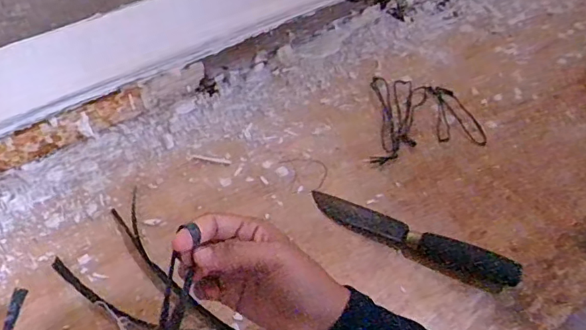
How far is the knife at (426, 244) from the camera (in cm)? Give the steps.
Edges: (318, 209), (520, 282)
Real span across the line of sight ≈ 22.0 cm
Apparent span = √((520 − 318)² + (282 − 209)²) = 215 px
Focal length ≈ 520 px
Depth = focal length × real span / apparent span = 520 × 22.0 / 215 = 53.2 cm
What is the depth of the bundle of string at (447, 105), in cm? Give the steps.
Edges: (379, 135), (486, 135)
Real span across the line of sight ≈ 13.3 cm
Apparent span = 486 − 379 = 107 px
Depth = focal length × real span / apparent span = 520 × 13.3 / 107 = 64.6 cm
